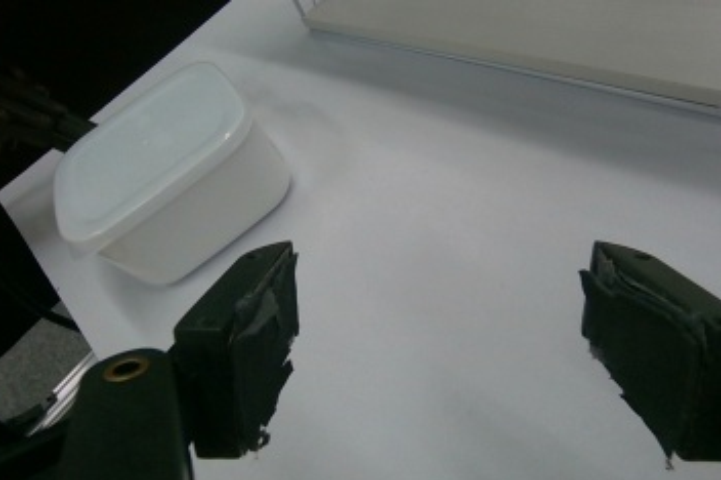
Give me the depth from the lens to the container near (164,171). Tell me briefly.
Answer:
Looks like 23.5 centimeters.
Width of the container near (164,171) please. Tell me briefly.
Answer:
Best guess: 11.2 centimeters.
